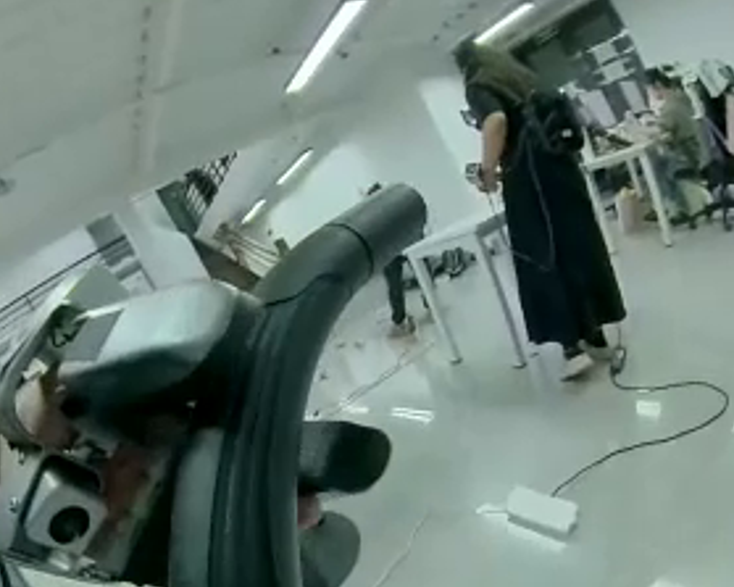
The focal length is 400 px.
Input: Guess how far the spot at [506, 559] is from the lens. Report lengths in metres. No need to be exact.
Output: 1.0
Input: Let me know the depth of the spot at [503, 456]. Report lengths in metres. No need to be exact.
Output: 1.5
Input: In terms of distance to the camera, which is greater: the spot at [6, 130] or the spot at [203, 140]?
Output: spot at [203, 140]
Input: i need the depth for the spot at [335, 393]
Report lengths in metres. No need to be exact.
Output: 3.0
Input: how far between the spot at [482, 433] and the spot at [203, 140]
Report lengths in metres. No need to be exact.
Output: 4.3
